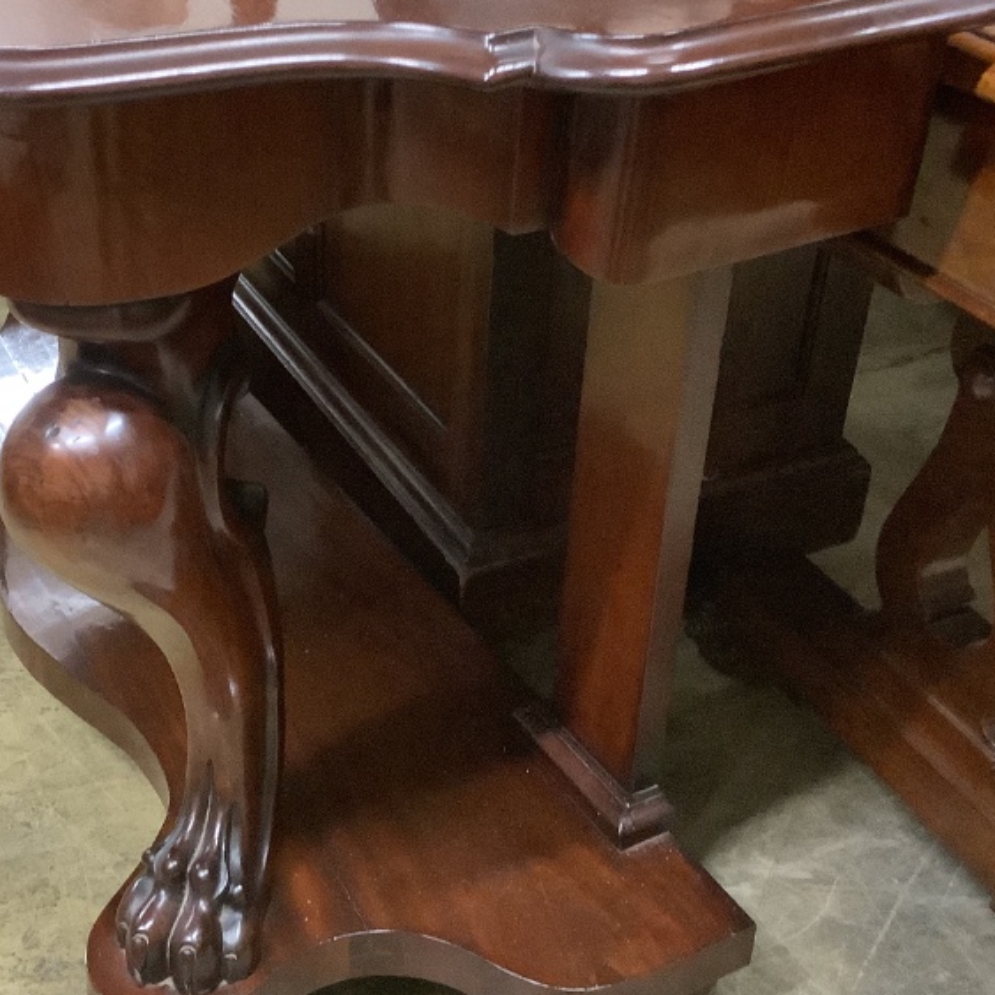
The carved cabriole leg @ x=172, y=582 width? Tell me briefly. Just about 16 cm.
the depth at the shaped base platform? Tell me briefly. Somewhere near 181 cm.
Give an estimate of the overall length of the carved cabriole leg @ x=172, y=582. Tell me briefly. It's 50 cm long.
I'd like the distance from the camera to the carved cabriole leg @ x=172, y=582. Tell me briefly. 152 cm from the camera.
